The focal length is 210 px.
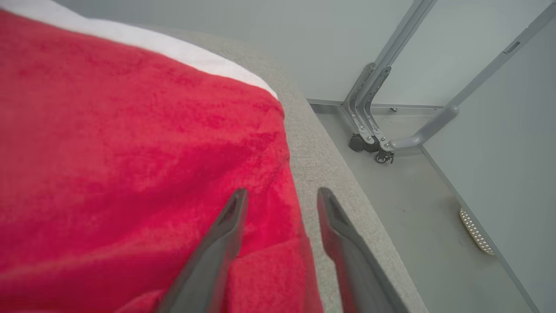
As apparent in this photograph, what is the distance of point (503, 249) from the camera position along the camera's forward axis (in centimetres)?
49.7

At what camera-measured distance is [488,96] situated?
526mm

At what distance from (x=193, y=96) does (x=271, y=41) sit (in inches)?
18.86

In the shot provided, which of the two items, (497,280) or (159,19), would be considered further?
(497,280)

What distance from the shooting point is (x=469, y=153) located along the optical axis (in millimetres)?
561

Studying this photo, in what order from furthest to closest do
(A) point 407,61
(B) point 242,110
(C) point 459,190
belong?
(A) point 407,61 → (C) point 459,190 → (B) point 242,110

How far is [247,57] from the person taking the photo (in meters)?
0.270

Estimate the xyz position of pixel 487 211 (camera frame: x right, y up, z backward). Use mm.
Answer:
(536, -96, -528)

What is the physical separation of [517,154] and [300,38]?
600 mm

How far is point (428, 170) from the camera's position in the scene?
2.700 feet

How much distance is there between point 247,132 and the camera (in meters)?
0.171

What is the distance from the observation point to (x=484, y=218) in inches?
21.07

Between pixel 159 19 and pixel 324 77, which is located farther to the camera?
pixel 324 77

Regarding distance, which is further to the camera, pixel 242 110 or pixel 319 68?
pixel 319 68

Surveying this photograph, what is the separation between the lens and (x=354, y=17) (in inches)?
21.78

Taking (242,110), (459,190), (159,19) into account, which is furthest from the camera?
(459,190)

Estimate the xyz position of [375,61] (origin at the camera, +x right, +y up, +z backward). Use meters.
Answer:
(0.319, 0.364, -0.687)

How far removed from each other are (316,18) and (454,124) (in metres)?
0.486

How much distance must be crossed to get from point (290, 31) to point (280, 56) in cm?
6.4

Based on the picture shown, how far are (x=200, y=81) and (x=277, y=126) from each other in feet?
0.262

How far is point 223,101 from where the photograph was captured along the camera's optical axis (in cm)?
18.7

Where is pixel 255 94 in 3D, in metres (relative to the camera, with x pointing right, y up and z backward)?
(-0.021, 0.076, -0.206)

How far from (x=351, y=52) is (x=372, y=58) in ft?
0.288
